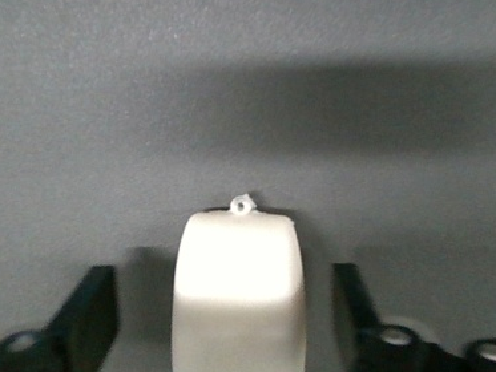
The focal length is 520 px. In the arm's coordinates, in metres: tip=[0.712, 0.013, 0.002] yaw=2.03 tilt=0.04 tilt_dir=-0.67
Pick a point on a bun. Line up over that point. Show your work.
Bun: pixel (240, 308)
Going straight down, the gripper lands at: (225, 309)
Gap right in the image: about 0.007 m
Gap up in the image: about 0.014 m
Image right, in the arm's axes = (cos(yaw), sin(yaw)) = (cos(2.03), sin(2.03)) = (-0.443, 0.896)
Image up, in the arm's axes = (-sin(yaw), cos(yaw)) = (-0.896, -0.443)
Move = gap right * image right + gap up * image up = 0.007 * (-0.443, 0.896) + 0.014 * (-0.896, -0.443) = (-0.016, 0.000) m
New position = tip + move = (0.712, 0.013) + (-0.016, 0.000) = (0.696, 0.013) m
Length of the move = sqrt((-0.016)^2 + 0.000^2) = 0.016 m
Lined up already (within 0.02 m)? 0.016 < 0.02, so yes
